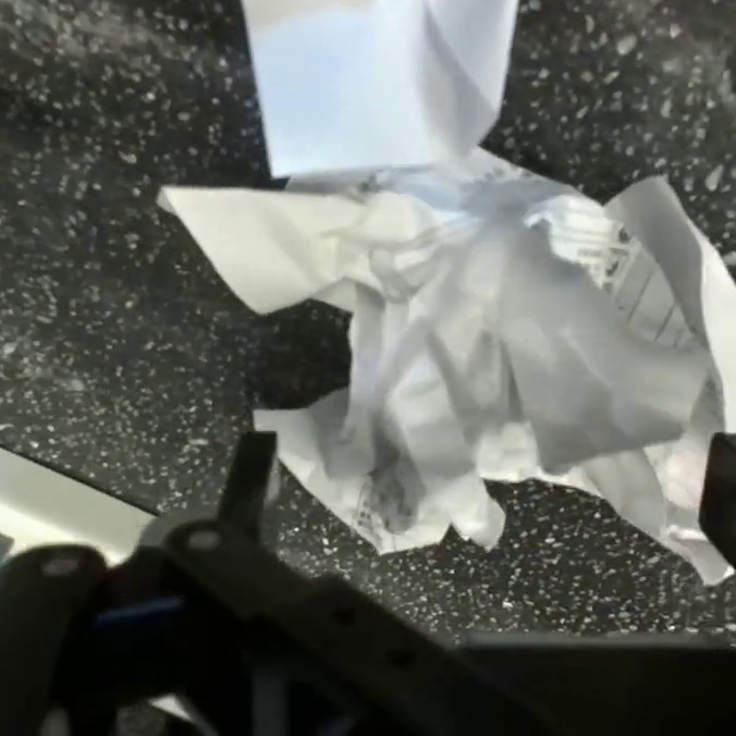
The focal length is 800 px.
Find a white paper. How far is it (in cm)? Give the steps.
Position in the image: (380, 26)
Edge pixels: (253, 64), (507, 64)
Size in pixels = 507 - 253 = 254 px
Physical size: about 3.6 cm
Distance = focal length * physical size / size in pixels = 800 * 3.6 / 254 = 11.3 cm
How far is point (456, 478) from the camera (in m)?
0.177
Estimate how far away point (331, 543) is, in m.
0.263
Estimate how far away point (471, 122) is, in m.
0.117
